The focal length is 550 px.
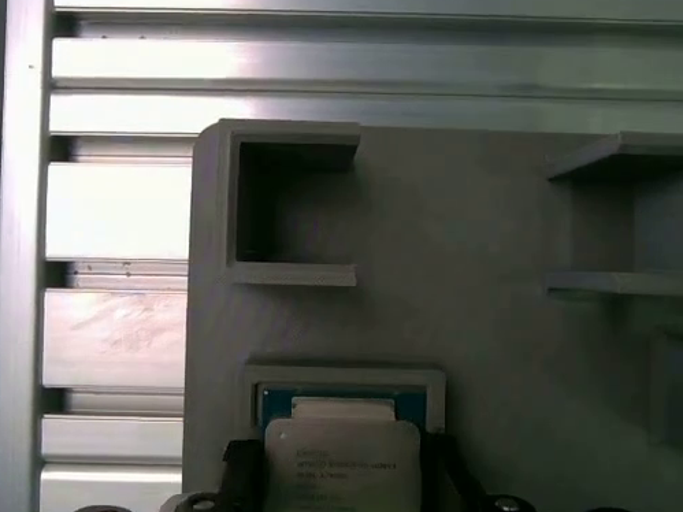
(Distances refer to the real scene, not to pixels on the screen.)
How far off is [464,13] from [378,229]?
0.076 metres

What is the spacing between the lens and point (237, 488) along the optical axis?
12.0 centimetres

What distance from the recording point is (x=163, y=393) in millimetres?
169

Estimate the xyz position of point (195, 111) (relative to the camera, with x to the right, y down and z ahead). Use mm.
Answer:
(-47, -46, 171)

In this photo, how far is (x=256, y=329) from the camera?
0.537ft

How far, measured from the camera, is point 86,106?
0.553 feet

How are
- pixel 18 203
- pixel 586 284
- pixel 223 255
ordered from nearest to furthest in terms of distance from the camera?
pixel 223 255 → pixel 586 284 → pixel 18 203

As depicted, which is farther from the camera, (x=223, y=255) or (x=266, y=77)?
(x=266, y=77)

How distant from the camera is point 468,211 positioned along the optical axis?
0.168m

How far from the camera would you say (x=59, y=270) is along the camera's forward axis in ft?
0.555

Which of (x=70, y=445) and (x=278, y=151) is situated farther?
(x=70, y=445)

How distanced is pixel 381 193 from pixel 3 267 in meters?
0.122

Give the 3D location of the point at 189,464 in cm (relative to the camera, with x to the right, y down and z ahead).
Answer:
(-4.6, 6.3, 16.2)

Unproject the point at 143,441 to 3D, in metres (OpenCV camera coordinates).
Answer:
(-0.063, 0.059, 0.168)

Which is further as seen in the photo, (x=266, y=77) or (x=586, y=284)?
(x=266, y=77)

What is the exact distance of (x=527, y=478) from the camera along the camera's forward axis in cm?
16.8

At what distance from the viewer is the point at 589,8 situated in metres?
0.178

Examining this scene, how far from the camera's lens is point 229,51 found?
0.172m

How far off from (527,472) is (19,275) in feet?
0.555

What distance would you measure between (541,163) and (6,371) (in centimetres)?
18.0

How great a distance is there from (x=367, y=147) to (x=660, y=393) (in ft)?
0.380

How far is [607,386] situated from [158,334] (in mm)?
140

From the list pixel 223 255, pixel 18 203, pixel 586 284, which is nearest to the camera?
pixel 223 255
